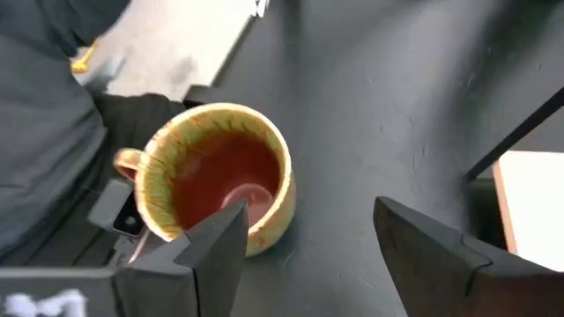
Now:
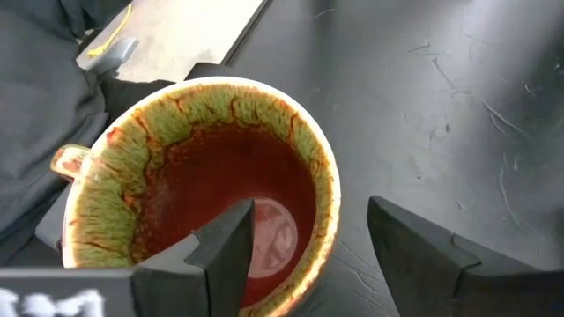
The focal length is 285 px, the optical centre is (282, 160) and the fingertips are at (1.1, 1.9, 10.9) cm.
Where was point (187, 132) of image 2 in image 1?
[201, 138]
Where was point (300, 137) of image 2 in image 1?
[270, 140]
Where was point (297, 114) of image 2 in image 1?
[268, 126]
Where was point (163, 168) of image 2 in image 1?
[186, 161]
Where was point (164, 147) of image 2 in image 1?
[187, 148]
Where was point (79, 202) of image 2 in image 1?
[145, 180]
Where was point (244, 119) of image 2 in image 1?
[237, 129]
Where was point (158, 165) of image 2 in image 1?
[183, 159]
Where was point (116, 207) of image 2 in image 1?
[162, 184]
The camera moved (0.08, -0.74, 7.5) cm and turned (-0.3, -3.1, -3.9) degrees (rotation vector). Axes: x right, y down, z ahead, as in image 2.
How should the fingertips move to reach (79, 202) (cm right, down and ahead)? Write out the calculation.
Match in image 1: (145, 180)
Lens distortion: small
Without the rotation = (145, 180) rotated by (0.3, 3.1, 3.9) degrees = (163, 169)
Shift in x = 163 - 79 = 84 px
Pixels from centre = 163 - 282 = -119 px
Depth = (focal length · move right - pixels from centre · move ahead) / shift = (285 · 0.08 - (-119) · 7.5) / 84 = (22.8 - (-892.5)) / 84 = 915.3 / 84 = 10.9 cm
Right of the camera = (x - centre x) · depth / focal length = (79 - 282) · 10.9 / 285 = -7.8 cm
Down from the camera = (y - centre y) · depth / focal length = (202 - 160) · 10.9 / 285 = 1.6 cm
From the fingertips = (right, down, depth) - fingertips = (-7.8, 1.6, 10.9) - (1.1, 1.9, 10.9) = (-8.9, -0.3, 0.0) cm
Between the fingers? no
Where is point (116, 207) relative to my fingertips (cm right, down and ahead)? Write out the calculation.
Match in image 1: (162, 184)
Lens distortion: small
Without the rotation = (162, 184) rotated by (0.3, 3.1, 3.9) degrees = (179, 174)
Shift in x = 179 - 116 = 63 px
Pixels from centre = 179 - 282 = -103 px
Depth = (focal length · move right - pixels from centre · move ahead) / shift = (285 · 0.08 - (-103) · 7.5) / 63 = (22.8 - (-772.5)) / 63 = 795.3 / 63 = 12.6 cm
Right of the camera = (x - centre x) · depth / focal length = (116 - 282) · 12.6 / 285 = -7.3 cm
Down from the camera = (y - centre y) · depth / focal length = (207 - 160) · 12.6 / 285 = 2.1 cm
From the fingertips = (right, down, depth) - fingertips = (-7.3, 2.1, 12.6) - (1.1, 1.9, 10.9) = (-8.4, 0.2, 1.7) cm
Between the fingers? no
